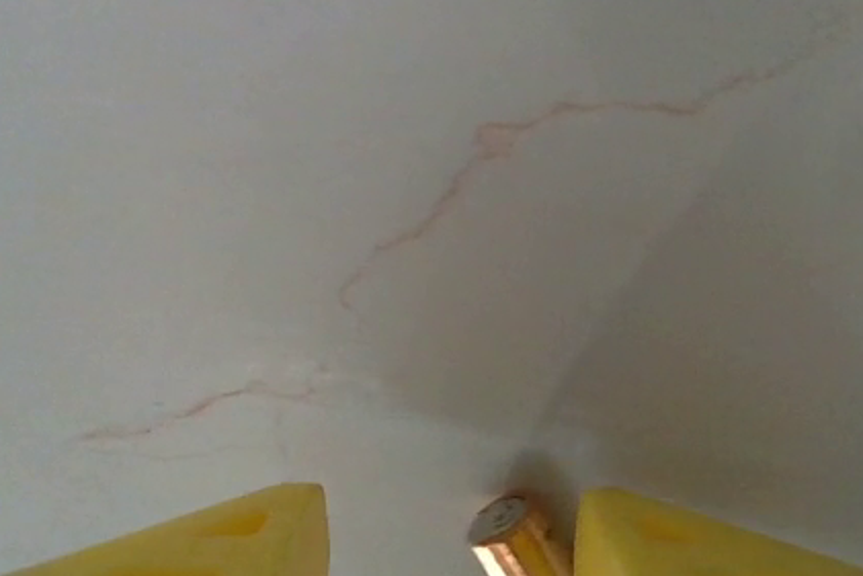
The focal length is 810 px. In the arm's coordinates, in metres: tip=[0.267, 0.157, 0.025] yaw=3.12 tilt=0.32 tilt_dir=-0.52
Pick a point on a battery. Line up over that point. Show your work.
Battery: at (511, 533)
Going straight down, the gripper lands at: (478, 465)
Error right in the image ≈ 0.006 m
Error up in the image ≈ -0.004 m
Image right, in the arm's axes = (cos(yaw), sin(yaw)) = (cos(3.12), sin(3.12)) = (-1.000, 0.022)
Image up, in the arm's axes = (-sin(yaw), cos(yaw)) = (-0.022, -1.000)
Move = error right × image right + error up × image up = 0.006 × (-1.000, 0.022) + (-0.004) × (-0.022, -1.000) = (-0.006, 0.004) m
Goal = tip + move = (0.267, 0.157) + (-0.006, 0.004) = (0.261, 0.161) m
Distance to move = √((-0.006)² + 0.004²) = 0.007 m
Already lined up (within 0.02 m)? 0.007 < 0.02, so yes
